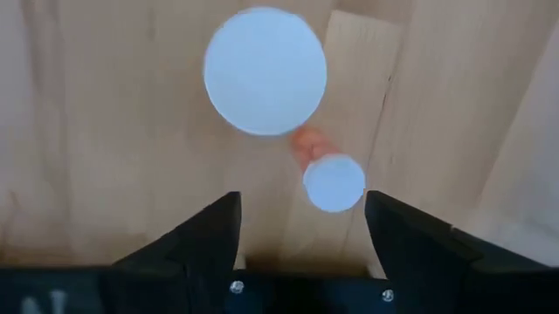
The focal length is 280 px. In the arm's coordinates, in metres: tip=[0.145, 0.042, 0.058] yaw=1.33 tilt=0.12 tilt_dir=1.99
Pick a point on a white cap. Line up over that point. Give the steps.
White cap: pixel (334, 175)
Where the gripper would land: (301, 189)
Error right in the image ≈ 0.015 m
Error up in the image ≈ 0.007 m
Image right, in the arm's axes = (cos(yaw), sin(yaw)) = (cos(1.33), sin(1.33)) = (0.238, 0.971)
Image up, in the arm's axes = (-sin(yaw), cos(yaw)) = (-0.971, 0.238)
Move = error right * image right + error up * image up = 0.015 * (0.238, 0.971) + 0.007 * (-0.971, 0.238) = (-0.003, 0.016) m
Target = tip + move = (0.145, 0.042) + (-0.003, 0.016) = (0.142, 0.058) m
Distance to move = sqrt((-0.003)^2 + 0.016^2) = 0.016 m
Lined up to begin with (within 0.02 m)? 0.016 < 0.02, so yes
